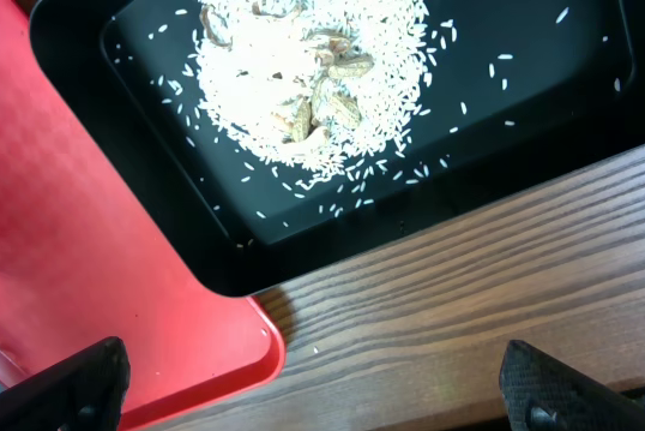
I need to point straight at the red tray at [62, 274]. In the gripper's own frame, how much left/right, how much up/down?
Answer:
Left by 8.1 inches; down by 4.1 inches
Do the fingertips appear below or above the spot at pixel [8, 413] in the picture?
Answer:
Above
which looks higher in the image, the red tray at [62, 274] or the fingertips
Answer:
The red tray at [62, 274]
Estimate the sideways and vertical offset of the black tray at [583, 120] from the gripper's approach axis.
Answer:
Right by 5.5 inches; up by 1.3 inches
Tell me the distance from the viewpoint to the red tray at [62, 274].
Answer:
12.4 inches
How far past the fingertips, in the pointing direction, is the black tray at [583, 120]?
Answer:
5.2 inches
